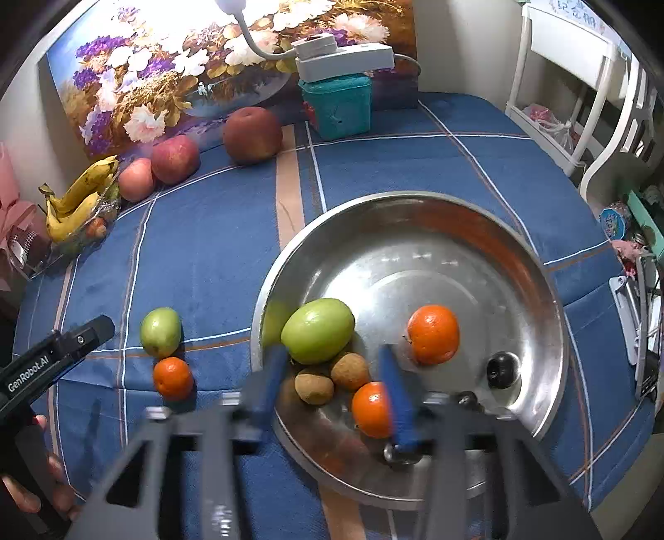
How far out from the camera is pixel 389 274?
0.203m

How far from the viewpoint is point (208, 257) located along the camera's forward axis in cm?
22.9

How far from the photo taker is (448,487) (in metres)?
0.041

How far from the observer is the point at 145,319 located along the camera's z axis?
0.172 meters

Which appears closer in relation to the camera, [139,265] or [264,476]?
[264,476]

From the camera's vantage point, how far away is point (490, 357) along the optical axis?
0.533ft

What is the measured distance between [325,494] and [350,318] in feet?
0.422

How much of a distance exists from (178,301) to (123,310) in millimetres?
91

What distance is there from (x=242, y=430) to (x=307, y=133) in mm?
358

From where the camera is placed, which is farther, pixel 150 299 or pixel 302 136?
pixel 302 136

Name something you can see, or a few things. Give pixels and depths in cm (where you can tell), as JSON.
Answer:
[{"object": "white chair", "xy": [621, 131]}, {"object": "dark plum", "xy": [502, 369], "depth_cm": 13.9}, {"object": "steel bowl", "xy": [415, 200], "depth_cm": 19.6}, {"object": "green fruit", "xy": [318, 330], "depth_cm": 15.5}]

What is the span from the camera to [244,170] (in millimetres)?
284

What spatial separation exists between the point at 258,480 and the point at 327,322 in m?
0.131

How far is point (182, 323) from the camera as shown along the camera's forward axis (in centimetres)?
20.3

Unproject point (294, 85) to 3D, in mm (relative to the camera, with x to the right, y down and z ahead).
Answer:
(-53, -288, 281)

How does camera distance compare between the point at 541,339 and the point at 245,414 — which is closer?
the point at 245,414

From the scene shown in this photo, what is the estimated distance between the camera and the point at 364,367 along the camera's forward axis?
0.156 metres

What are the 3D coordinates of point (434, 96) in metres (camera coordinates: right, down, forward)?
(0.193, -0.354, 0.350)
